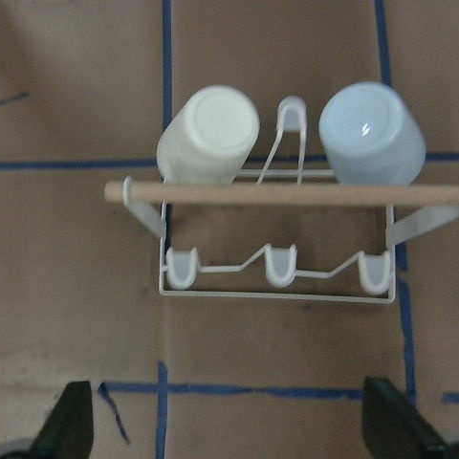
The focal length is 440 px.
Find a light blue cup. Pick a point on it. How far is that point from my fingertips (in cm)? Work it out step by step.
Where the fingertips would meet: at (225, 393), depth ≈ 16.0 cm
Light blue cup: at (372, 138), depth ≈ 32.2 cm
Forward = object depth - fingertip depth = 32.2 - 16.0 = 16.2 cm
Right of the fingertips ≈ 11.8 cm
Down from the fingertips ≈ -12.5 cm
Total distance = √(forward² + right² + down²) = √(16.2² + 11.8² + (-12.5)²) = 23.6 cm
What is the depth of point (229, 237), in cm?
45.9
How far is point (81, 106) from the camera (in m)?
0.506
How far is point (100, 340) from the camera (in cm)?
45.4
